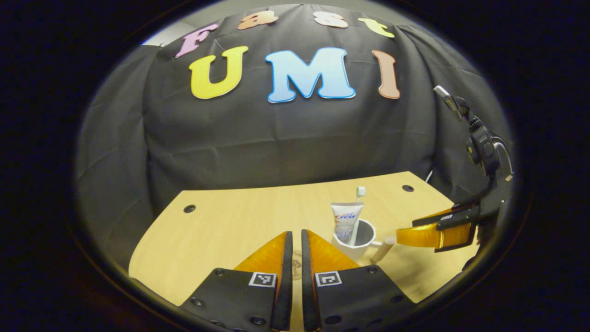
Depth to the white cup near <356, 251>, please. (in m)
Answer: roughly 0.208 m
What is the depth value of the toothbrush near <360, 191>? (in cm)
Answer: roughly 24.8 cm
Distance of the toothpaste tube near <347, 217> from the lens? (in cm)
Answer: roughly 20.6 cm
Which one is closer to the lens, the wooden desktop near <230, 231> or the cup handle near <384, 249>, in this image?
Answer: the cup handle
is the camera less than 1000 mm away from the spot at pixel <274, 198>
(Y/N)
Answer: Y
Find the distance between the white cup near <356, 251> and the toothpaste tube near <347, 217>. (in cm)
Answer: roughly 8.6 cm
